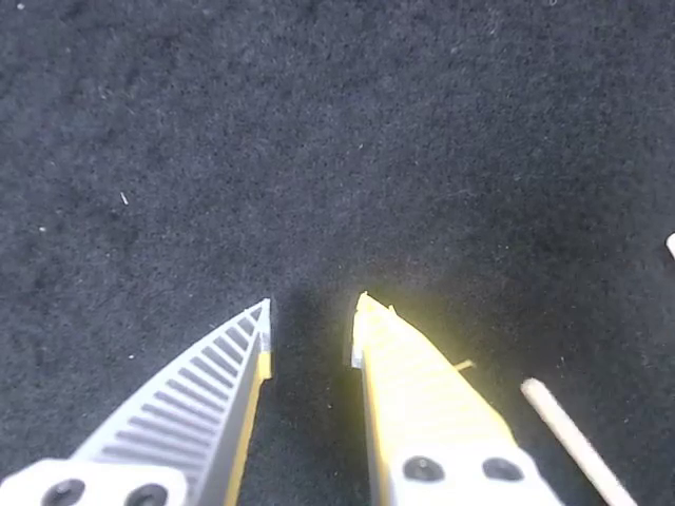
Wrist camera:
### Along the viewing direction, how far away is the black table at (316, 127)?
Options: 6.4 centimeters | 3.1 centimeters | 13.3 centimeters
13.3 centimeters

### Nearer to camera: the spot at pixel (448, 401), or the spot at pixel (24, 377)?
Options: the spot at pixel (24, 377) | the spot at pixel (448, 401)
the spot at pixel (448, 401)

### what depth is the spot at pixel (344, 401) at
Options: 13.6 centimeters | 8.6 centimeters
13.6 centimeters

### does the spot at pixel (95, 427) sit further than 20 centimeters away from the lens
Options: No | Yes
No

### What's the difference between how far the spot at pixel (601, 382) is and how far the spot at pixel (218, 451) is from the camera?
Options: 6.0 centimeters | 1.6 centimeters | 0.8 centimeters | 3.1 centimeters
6.0 centimeters

